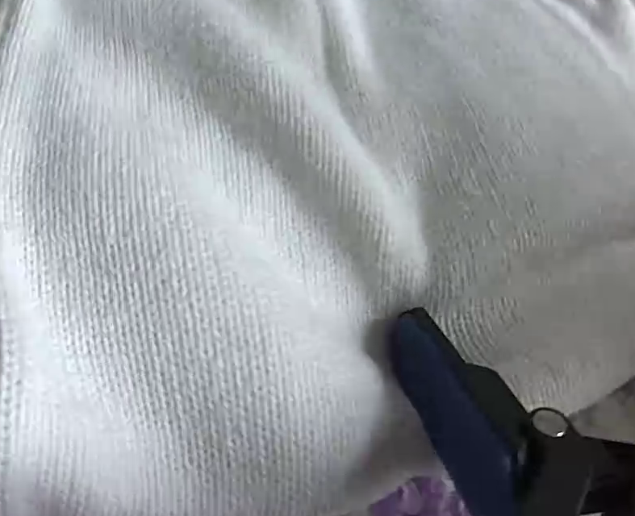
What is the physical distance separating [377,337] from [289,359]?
2.4 cm

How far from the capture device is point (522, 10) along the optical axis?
15.4 centimetres

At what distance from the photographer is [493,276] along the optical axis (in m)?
0.115

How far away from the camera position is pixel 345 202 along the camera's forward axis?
0.112 m

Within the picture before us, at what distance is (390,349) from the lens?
109 mm

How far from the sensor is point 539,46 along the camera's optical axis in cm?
14.5

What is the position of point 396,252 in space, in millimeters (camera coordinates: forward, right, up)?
(112, 18, 1)

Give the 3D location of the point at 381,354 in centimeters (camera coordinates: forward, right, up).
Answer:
(10.8, 1.5, -2.1)

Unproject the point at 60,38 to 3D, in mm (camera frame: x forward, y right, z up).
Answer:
(111, -67, 59)

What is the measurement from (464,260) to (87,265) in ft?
0.277

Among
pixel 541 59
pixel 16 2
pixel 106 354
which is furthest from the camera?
pixel 541 59

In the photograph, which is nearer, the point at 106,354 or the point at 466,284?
the point at 106,354

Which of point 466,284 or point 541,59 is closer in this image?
point 466,284

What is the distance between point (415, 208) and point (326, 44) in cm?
5.4

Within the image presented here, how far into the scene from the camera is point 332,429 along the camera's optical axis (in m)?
0.097

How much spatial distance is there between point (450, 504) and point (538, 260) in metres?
0.060

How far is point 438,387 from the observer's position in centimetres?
9.7

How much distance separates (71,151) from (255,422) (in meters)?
0.070

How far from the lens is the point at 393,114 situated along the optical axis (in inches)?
4.87

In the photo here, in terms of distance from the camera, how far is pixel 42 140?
0.097m

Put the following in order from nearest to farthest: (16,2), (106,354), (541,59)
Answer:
1. (106,354)
2. (16,2)
3. (541,59)

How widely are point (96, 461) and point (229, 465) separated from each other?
0.082 ft

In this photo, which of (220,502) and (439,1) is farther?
(439,1)
